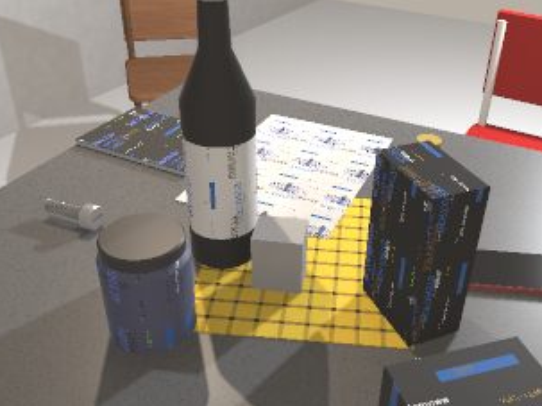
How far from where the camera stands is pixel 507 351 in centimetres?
37.8

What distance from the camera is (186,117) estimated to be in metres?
0.61

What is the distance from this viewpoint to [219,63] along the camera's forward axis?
1.946 feet

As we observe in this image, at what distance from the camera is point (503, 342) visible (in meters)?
0.38

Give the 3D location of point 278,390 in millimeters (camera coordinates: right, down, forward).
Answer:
(7, 167, 553)

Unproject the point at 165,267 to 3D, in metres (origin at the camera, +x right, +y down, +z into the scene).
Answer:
(-0.090, 0.055, 0.544)

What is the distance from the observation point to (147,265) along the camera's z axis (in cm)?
53.5

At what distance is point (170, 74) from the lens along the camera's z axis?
2.50 m

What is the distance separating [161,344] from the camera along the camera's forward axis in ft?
1.91

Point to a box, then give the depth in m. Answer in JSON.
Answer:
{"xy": [423, 238], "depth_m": 0.529}

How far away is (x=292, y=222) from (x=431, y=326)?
7.05 inches

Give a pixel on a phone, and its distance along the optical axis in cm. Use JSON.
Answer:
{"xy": [521, 274], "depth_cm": 67.5}

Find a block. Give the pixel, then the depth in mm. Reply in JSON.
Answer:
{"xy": [279, 254], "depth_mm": 639}

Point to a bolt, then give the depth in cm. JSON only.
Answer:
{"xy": [84, 217], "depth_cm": 74.7}

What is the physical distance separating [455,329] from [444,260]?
101mm

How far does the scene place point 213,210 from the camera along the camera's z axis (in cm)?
65.8
